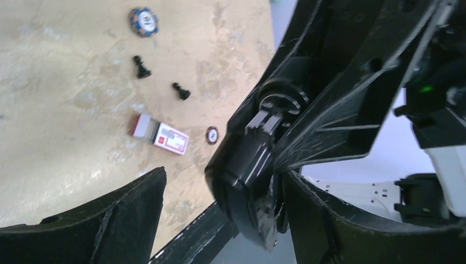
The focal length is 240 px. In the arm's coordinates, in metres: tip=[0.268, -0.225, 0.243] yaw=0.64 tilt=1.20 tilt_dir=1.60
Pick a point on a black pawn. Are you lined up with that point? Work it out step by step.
Black pawn: pixel (144, 72)
Where the gripper would land, going straight down: (223, 172)
Error right in the picture ≈ 0.091 m (measured parallel to the ground, though from here the point appears left of the landing spot)
Error up in the picture ≈ 0.119 m
Picture right, in the arm's axes = (cos(yaw), sin(yaw)) = (cos(0.64), sin(0.64)) = (0.802, 0.597)
Picture up, in the arm's axes = (-sin(yaw), cos(yaw)) = (-0.597, 0.802)
Move = error right × picture right + error up × picture up = 0.091 × (0.802, 0.597) + 0.119 × (-0.597, 0.802) = (0.002, 0.150) m
New position = tip + move = (0.268, -0.225) + (0.002, 0.150) = (0.270, -0.075) m
Distance to move = √(0.002² + 0.150²) = 0.150 m
Lined up (within 0.02 m)? 0.150 ≥ 0.02, so no
